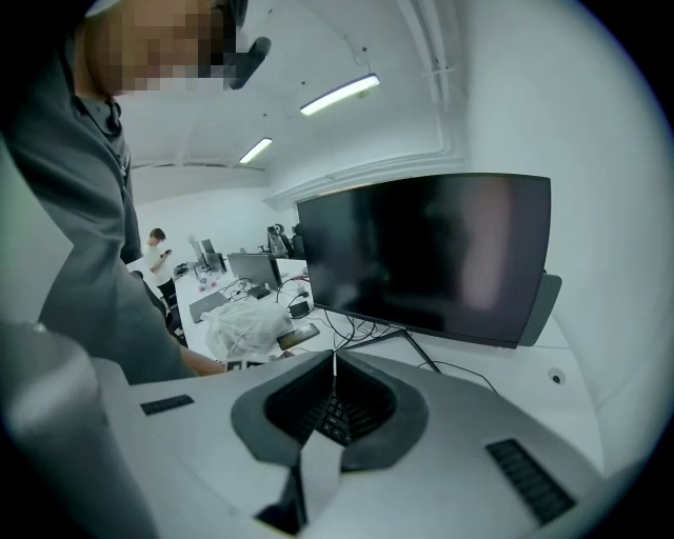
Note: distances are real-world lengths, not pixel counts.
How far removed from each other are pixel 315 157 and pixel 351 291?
3.598 m

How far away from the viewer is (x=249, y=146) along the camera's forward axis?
274.2 centimetres

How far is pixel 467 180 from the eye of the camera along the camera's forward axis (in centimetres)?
21.8

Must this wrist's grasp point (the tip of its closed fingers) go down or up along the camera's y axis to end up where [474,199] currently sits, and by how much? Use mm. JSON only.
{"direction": "up", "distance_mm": 185}

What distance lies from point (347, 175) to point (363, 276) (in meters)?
3.175

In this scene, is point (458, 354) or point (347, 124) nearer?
point (458, 354)

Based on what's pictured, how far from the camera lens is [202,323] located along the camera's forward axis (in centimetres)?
71.6

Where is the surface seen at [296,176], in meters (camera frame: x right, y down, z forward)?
(-0.983, -2.295, 3.408)

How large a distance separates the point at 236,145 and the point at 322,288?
4.095 meters

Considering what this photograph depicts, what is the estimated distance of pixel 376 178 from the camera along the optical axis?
279.9cm

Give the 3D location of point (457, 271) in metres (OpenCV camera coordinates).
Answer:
(0.243, -0.002, 0.278)

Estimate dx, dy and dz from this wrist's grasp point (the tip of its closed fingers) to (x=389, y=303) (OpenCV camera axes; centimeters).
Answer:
(14.0, 2.8, 28.8)

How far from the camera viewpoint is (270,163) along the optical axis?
11.992 feet

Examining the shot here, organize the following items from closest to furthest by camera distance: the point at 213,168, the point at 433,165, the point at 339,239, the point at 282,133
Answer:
1. the point at 339,239
2. the point at 433,165
3. the point at 282,133
4. the point at 213,168

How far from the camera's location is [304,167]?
320.1cm

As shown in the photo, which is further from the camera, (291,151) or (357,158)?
(291,151)

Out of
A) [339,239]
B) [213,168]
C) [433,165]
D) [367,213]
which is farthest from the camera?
[213,168]

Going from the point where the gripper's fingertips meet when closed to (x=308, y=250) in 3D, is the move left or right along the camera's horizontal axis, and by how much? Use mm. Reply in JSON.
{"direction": "left", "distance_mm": 87}

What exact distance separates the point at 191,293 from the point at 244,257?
74.5 cm

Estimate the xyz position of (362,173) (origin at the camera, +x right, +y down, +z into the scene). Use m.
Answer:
(0.490, -1.923, 2.778)

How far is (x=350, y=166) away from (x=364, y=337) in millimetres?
3047

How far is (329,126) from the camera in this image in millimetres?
2511

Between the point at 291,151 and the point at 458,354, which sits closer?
the point at 458,354

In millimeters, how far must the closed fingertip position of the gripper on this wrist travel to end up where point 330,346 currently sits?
453

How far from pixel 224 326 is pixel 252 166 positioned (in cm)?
482.1

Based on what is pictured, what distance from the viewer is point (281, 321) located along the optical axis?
0.576 metres

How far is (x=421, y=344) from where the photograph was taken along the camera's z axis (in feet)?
1.455
